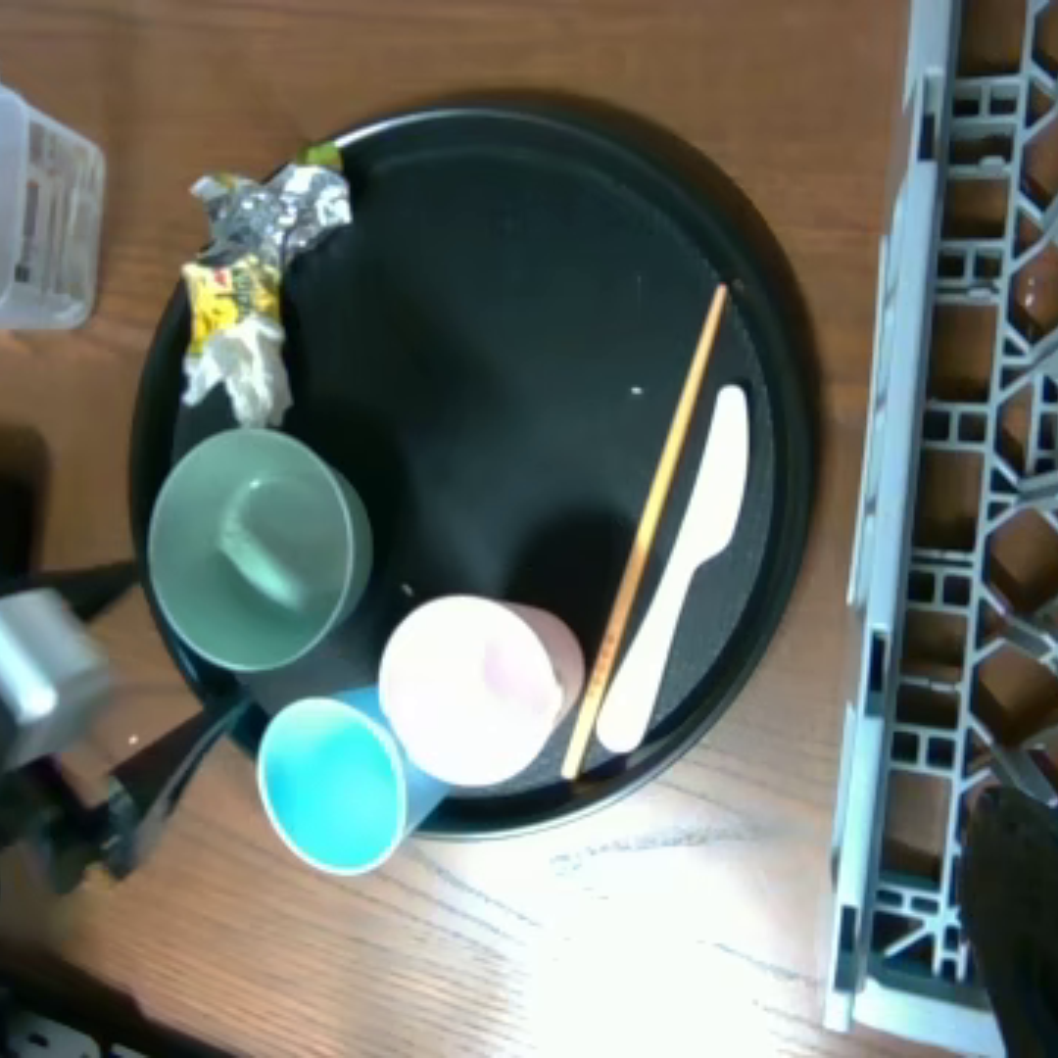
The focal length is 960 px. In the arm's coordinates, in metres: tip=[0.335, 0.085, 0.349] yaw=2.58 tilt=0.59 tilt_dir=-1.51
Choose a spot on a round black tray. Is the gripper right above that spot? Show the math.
Round black tray: at (486, 295)
Spot straight below the gripper: (766, 635)
Error right in the image ≈ -0.134 m
Error up in the image ≈ 0.166 m
Image right, in the arm's axes = (cos(yaw), sin(yaw)) = (cos(2.58), sin(2.58)) = (-0.846, 0.533)
Image up, in the arm's axes = (-sin(yaw), cos(yaw)) = (-0.533, -0.846)
Move = error right × image right + error up × image up = -0.134 × (-0.846, 0.533) + 0.166 × (-0.533, -0.846) = (0.025, -0.212) m
Target = tip + move = (0.335, 0.085) + (0.025, -0.212) = (0.360, -0.127) m
Length of the move = √(0.025² + (-0.212)²) = 0.213 m
Lined up (within 0.02 m)? 0.213 ≥ 0.02, so no
